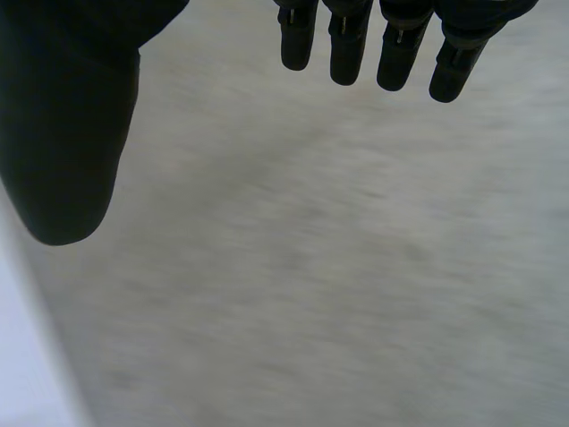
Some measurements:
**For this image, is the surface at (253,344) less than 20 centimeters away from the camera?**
No

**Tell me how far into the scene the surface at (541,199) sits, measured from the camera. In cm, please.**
62 centimeters

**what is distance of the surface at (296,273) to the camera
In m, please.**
0.58 meters

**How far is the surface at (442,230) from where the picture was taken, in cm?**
60 centimeters

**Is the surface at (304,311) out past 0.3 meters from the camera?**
Yes

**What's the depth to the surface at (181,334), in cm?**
55 centimeters

